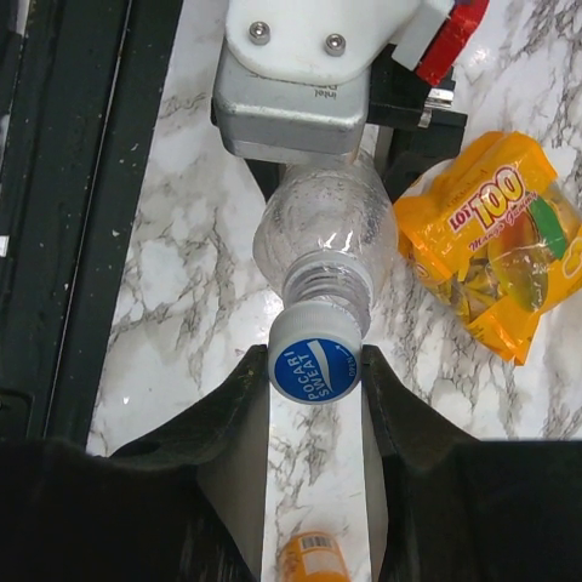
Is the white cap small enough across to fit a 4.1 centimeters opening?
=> Yes
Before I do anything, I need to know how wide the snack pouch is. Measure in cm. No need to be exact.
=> Around 13 centimeters across.
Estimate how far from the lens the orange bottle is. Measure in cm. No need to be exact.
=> About 44 centimeters.
